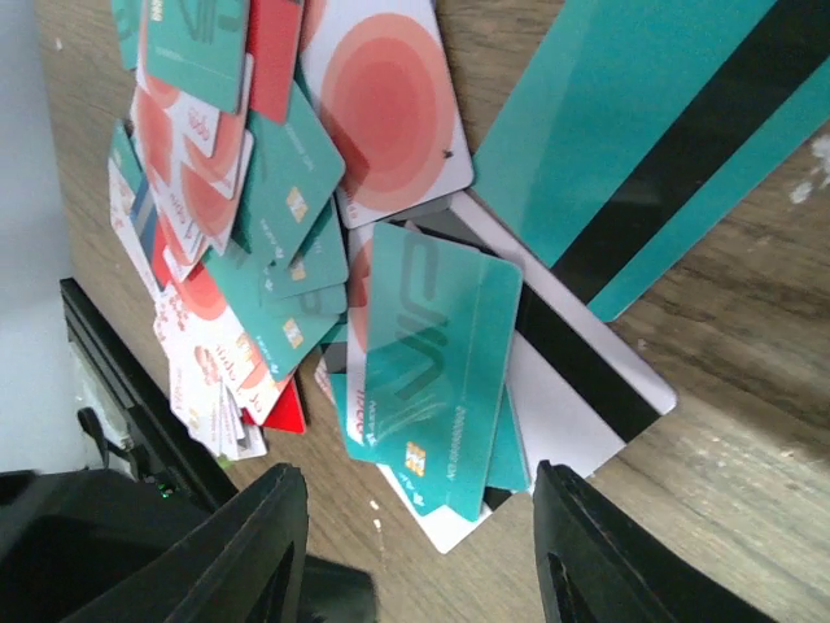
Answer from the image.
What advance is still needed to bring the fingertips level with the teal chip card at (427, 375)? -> about 0.063 meters
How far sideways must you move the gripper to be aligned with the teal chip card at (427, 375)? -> 0.002 meters to the right
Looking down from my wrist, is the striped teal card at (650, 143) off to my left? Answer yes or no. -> no
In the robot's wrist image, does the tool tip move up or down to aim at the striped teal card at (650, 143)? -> up
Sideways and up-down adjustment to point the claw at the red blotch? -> 0.010 meters to the left, 0.066 meters up
